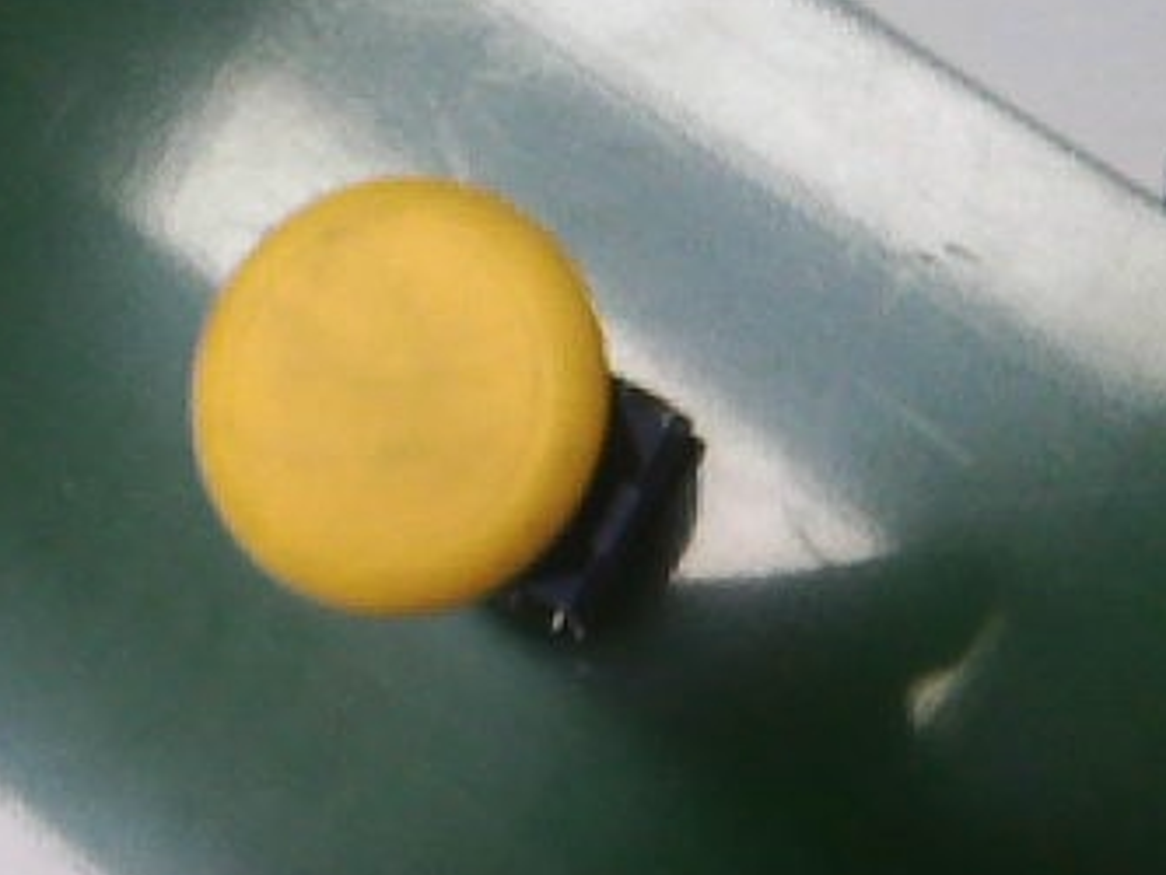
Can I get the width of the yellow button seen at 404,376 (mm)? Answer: The span of the yellow button seen at 404,376 from edge to edge is 35 millimeters.
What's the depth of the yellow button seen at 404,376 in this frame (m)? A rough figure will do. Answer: The camera sees the yellow button seen at 404,376 at a depth of 0.14 meters.
